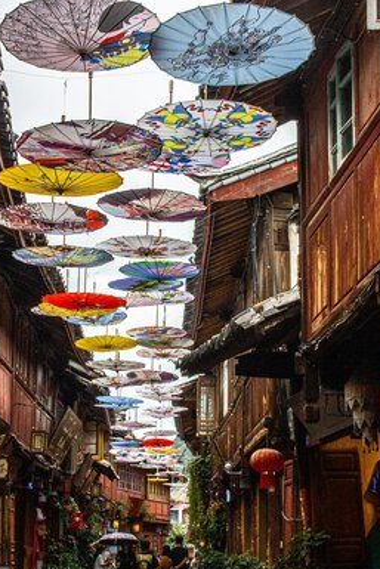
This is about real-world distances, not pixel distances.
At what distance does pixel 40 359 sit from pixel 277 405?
1692 centimetres

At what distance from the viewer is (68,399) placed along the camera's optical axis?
4411 centimetres

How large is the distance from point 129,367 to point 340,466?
18.3 metres

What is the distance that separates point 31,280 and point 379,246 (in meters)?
16.4

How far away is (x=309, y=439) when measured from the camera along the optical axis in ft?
51.4

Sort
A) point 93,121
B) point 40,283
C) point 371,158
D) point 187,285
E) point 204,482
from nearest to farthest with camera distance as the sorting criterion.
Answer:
point 371,158 < point 93,121 < point 40,283 < point 187,285 < point 204,482

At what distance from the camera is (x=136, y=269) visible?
852 inches

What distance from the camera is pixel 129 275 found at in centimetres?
2208

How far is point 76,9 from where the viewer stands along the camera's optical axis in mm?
11303

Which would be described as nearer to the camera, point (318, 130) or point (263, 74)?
point (263, 74)

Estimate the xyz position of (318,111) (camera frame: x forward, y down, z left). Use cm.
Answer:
(1479, -235, -175)

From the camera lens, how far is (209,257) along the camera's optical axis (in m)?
26.8

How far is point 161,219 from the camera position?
58.8 feet

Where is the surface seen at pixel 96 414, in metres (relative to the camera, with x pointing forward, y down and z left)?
(49.05, 5.83, 4.18)

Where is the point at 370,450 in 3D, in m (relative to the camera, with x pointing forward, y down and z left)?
(14.36, 2.17, -2.37)

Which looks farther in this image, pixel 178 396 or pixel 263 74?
pixel 178 396

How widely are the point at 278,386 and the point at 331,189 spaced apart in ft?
20.9

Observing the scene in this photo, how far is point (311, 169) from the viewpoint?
15.3 meters

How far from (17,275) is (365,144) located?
15.8 m

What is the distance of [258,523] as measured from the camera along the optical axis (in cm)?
2532

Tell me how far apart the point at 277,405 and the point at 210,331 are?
53.8ft

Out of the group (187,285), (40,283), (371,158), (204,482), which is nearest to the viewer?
(371,158)

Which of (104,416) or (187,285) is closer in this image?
(187,285)
